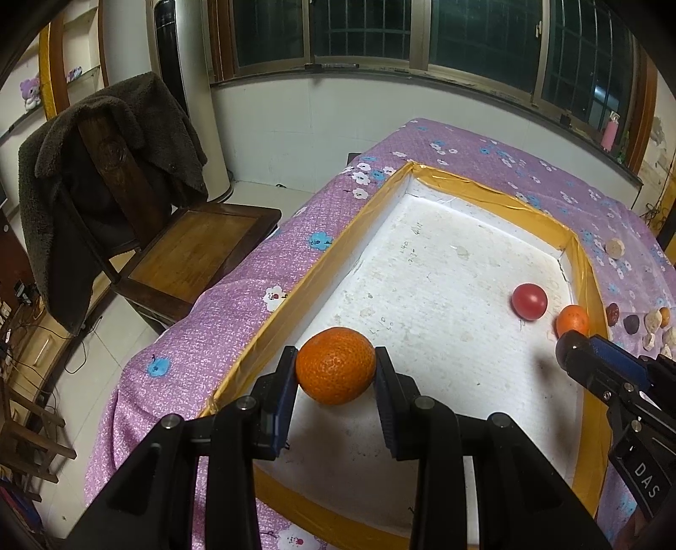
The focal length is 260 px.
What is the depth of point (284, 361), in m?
0.101
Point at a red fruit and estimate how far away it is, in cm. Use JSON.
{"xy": [529, 298], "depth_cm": 15.7}
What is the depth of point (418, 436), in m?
0.065
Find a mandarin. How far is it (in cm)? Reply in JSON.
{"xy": [336, 361], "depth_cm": 9.5}
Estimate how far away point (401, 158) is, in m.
0.342
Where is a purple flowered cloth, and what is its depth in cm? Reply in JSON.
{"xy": [200, 346], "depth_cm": 14.2}
